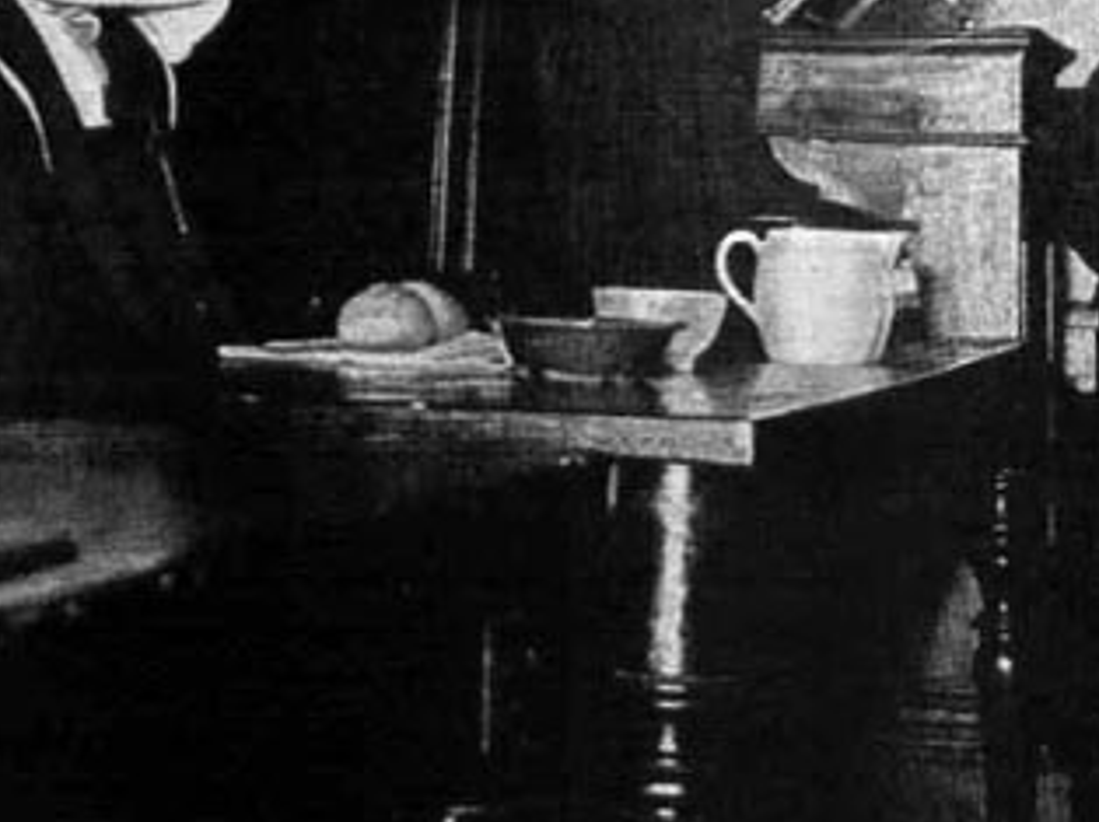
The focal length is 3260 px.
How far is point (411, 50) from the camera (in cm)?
437.2
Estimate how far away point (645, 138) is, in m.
4.388
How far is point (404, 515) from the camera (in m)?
2.427
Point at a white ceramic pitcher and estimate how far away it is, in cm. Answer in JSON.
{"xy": [817, 292], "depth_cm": 341.3}
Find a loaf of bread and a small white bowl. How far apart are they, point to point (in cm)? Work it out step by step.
Loaf of bread: at (400, 316), depth ≈ 325.2 cm
Small white bowl: at (670, 309), depth ≈ 325.0 cm
Offset in the image plane ≈ 26.9 cm
Depth offset = 325.2 - 325.0 = 0.2 cm
Total distance = √(offset in the image plane² + depth offset²) = √(26.9² + 0.2²) = 26.9 cm
